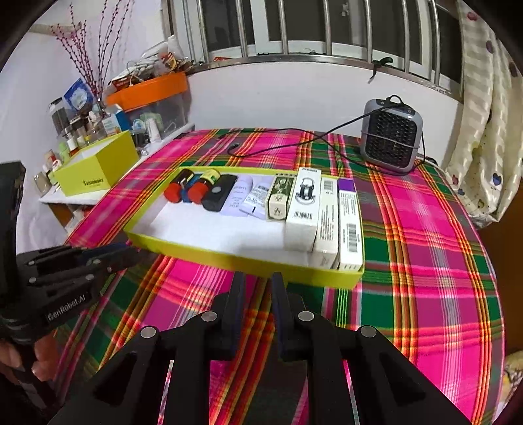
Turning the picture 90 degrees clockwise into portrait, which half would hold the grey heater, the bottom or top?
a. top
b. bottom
b
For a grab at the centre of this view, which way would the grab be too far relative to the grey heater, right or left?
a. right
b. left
b
